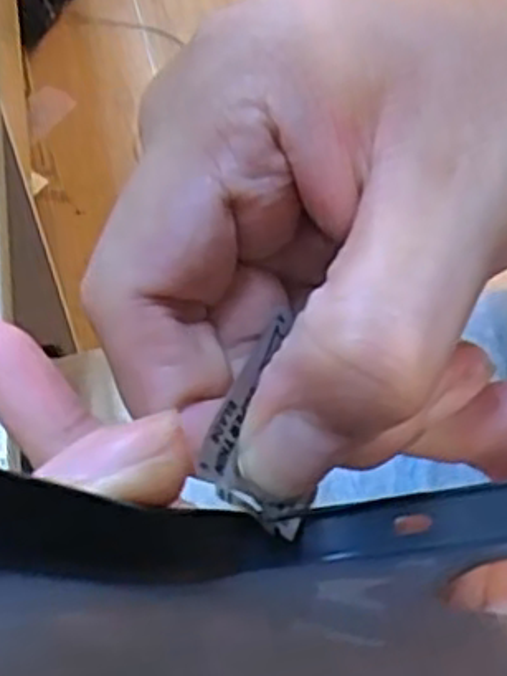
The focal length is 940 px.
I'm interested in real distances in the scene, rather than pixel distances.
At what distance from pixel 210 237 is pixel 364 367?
1.42 inches

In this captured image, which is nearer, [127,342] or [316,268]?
[127,342]

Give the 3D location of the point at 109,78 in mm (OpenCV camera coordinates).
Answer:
(-224, -405, 1446)

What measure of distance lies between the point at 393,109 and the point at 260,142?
0.079 ft

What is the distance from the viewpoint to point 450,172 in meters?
0.156

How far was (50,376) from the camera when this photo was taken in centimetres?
15.4

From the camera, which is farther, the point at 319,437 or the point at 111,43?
the point at 111,43

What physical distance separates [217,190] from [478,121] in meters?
0.046

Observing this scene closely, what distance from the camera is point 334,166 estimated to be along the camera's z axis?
0.533ft

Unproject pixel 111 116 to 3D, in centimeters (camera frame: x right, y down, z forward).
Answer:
(-21.6, -33.7, 141.3)

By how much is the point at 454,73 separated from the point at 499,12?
0.020 meters

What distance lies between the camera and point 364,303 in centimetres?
14.6

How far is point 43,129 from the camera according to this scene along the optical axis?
1348 mm

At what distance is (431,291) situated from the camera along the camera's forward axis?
0.485 ft

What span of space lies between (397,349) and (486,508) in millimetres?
34

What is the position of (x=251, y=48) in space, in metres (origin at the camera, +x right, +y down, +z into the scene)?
(0.000, -0.050, 0.160)

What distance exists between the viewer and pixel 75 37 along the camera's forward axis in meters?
1.432

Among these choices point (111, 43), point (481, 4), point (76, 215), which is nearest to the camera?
point (481, 4)

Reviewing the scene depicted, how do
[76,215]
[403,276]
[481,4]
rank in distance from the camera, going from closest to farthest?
[403,276] → [481,4] → [76,215]

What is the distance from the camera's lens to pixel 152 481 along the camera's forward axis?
113mm

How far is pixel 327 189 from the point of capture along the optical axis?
164 millimetres

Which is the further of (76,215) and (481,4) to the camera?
(76,215)

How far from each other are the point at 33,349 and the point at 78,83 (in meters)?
1.333
